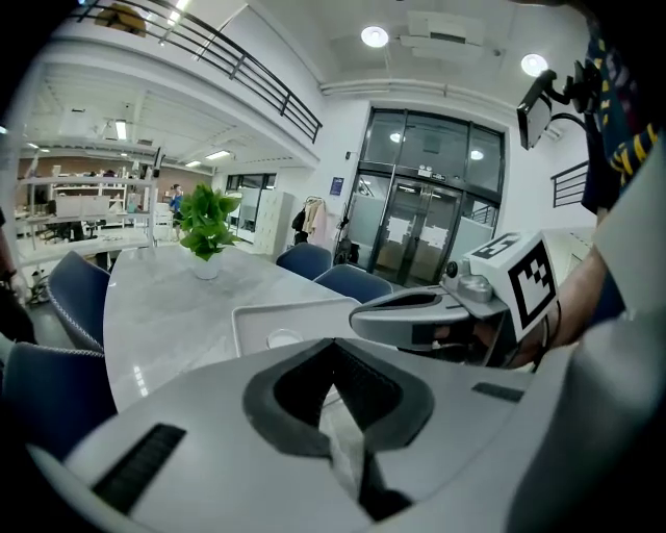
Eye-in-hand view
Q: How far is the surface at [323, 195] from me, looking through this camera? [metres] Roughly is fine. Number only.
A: 3.85
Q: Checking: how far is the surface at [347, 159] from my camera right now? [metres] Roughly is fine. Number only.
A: 3.49
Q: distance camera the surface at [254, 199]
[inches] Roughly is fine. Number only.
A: 201
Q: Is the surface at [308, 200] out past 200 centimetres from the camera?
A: Yes.
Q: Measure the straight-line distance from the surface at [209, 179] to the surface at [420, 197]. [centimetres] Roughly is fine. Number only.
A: 815
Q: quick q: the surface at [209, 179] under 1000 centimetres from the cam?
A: Yes.
